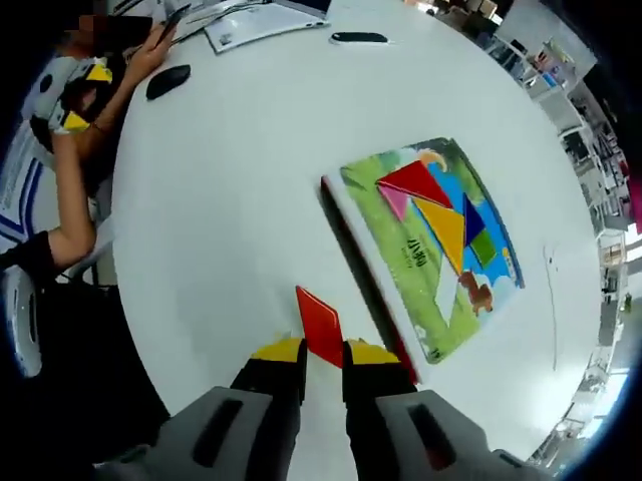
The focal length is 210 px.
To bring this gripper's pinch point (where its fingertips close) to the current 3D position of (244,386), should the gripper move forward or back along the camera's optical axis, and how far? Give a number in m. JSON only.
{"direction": "back", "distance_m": 0.065}

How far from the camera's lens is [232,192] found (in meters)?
0.194

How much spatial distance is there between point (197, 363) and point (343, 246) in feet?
0.613

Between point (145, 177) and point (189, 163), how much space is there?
0.243 ft

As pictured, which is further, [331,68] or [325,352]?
[331,68]

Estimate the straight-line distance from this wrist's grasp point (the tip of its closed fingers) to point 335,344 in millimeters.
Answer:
12

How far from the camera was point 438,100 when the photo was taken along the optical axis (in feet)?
0.807

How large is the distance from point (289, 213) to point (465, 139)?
0.891 feet

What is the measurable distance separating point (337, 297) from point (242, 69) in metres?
0.364

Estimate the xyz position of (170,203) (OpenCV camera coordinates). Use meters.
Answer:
(-0.171, -0.042, 0.188)

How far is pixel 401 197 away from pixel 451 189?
2.48 inches

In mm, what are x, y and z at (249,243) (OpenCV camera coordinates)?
(-68, 1, 185)

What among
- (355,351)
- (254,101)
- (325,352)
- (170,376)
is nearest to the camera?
(355,351)

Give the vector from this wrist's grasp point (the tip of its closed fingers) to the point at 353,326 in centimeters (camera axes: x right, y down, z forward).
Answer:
(1.5, 1.9, 4.8)

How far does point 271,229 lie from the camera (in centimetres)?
18.9

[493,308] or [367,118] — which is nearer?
[493,308]

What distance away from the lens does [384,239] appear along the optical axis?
0.553ft

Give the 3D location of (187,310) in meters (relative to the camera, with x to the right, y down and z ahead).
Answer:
(-0.133, 0.067, 0.167)

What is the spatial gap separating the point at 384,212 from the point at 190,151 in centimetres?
23.1

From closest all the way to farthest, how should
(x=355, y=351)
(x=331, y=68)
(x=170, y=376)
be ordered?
1. (x=355, y=351)
2. (x=170, y=376)
3. (x=331, y=68)

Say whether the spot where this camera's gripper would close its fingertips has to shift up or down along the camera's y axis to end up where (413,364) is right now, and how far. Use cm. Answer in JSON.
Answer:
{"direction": "down", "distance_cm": 4.8}

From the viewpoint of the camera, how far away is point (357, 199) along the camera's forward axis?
17.6 centimetres

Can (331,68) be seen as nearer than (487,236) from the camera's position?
No

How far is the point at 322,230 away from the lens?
0.191 m

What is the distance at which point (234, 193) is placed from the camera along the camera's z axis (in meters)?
0.194

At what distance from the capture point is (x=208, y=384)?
0.499ft

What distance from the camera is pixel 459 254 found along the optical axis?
17.0cm
